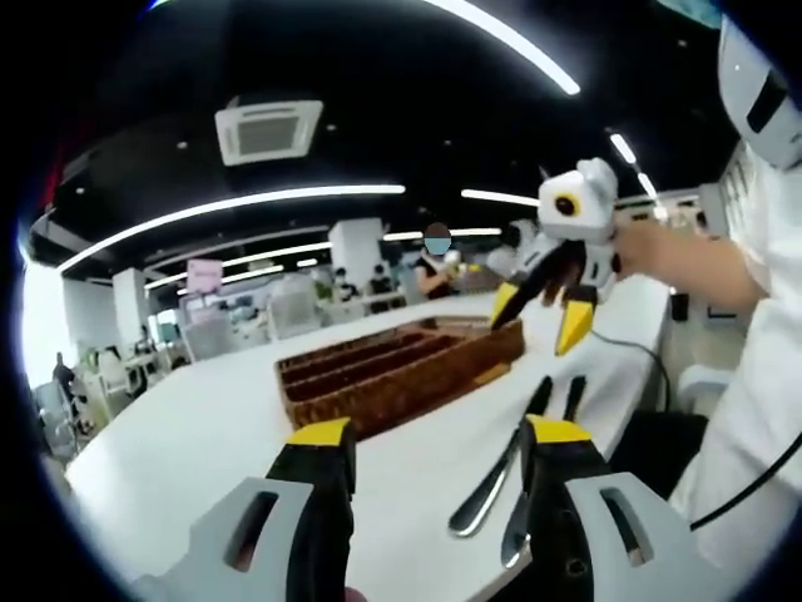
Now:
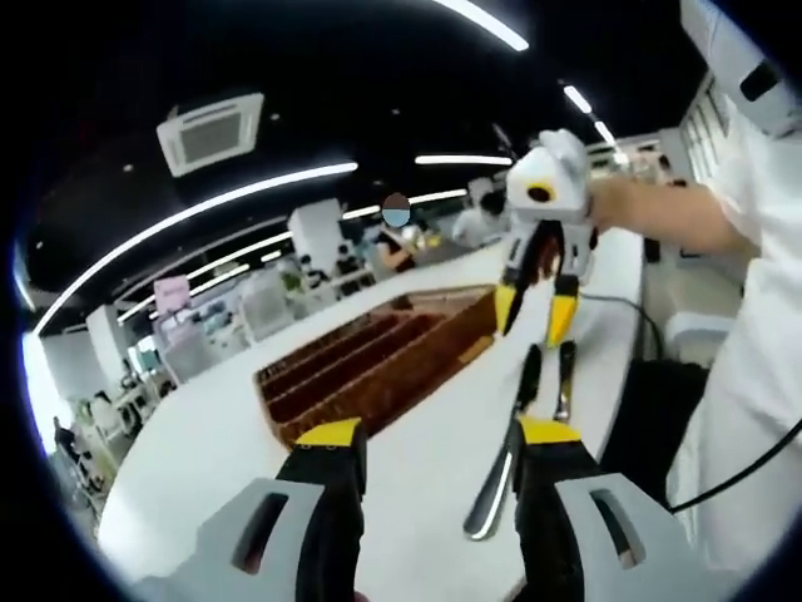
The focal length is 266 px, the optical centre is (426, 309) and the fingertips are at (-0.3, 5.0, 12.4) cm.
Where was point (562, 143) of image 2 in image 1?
[593, 168]
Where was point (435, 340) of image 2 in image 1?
[455, 358]
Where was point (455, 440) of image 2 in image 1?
[456, 449]
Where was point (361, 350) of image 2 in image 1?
[384, 356]
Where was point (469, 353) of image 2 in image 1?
[484, 376]
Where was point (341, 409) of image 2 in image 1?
[355, 402]
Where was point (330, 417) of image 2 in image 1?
[344, 406]
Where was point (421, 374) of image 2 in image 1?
[436, 387]
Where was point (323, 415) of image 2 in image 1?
[338, 403]
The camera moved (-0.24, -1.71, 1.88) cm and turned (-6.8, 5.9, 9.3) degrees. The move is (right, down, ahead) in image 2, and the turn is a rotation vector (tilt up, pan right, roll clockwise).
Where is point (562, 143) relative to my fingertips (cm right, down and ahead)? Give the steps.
Same point in image 1: (593, 168)
Lens distortion: too large to triangulate
Depth ≈ 18.3 cm
Right of the camera ≈ 12.2 cm
Down from the camera ≈ -15.0 cm
From the fingertips = (right, down, depth) − fingertips = (12.2, -15.0, 18.3) − (-0.3, 5.0, 12.4) = (12.5, -20.0, 5.9) cm
Would closing now pinch that exact spot? no
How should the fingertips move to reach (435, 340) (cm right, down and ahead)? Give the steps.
Same point in image 1: (455, 358)
Lens distortion: small
With the camera's turn undone = (455, 358) rotated by (6.8, -5.9, -9.3) degrees = (432, 323)
Parallax in y = 323 − 340 = -17 px
Pixels from centre = 323 − 309 = 14 px
Depth = (focal length × move down − pixels from centre × move ahead) ÷ parallax = (266 × (-1.71) − 14 × 1.88) ÷ (-17) = (-454.86 − 26.32) ÷ (-17) = -481.18 ÷ (-17) = 28.3 cm
Right of the camera = (x − centre x) × depth ÷ focal length = (435 − 426) × 28.3 ÷ 266 = 1.0 cm
Down from the camera = (y − centre y) × depth ÷ focal length = (340 − 309) × 28.3 ÷ 266 = 3.3 cm
From the fingertips = (right, down, depth) − fingertips = (1.0, 3.3, 28.3) − (-0.3, 5.0, 12.4) = (1.3, -1.7, 15.9) cm
Would closing now pinch that exact spot? no
